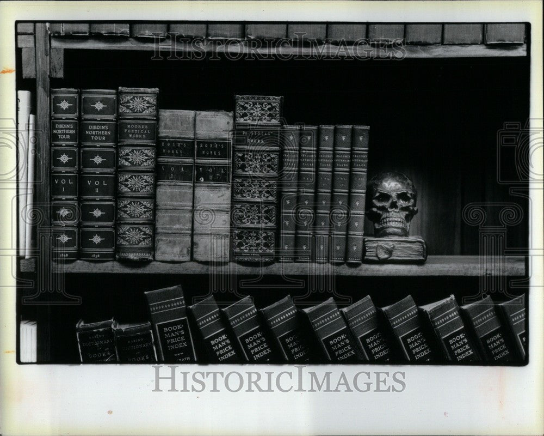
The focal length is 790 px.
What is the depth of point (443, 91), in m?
1.178
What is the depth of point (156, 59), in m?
1.135
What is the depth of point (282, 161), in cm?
111.3
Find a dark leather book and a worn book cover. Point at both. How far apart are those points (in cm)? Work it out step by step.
Dark leather book: pixel (136, 174), depth ≈ 109.6 cm
Worn book cover: pixel (212, 186), depth ≈ 110.3 cm
Gap across the image ≈ 10.6 cm
Depth gap = 110.3 − 109.6 = 0.7 cm
Straight-line distance = √(gap across the image² + depth gap²) = √(10.6² + 0.7²) = 10.6 cm
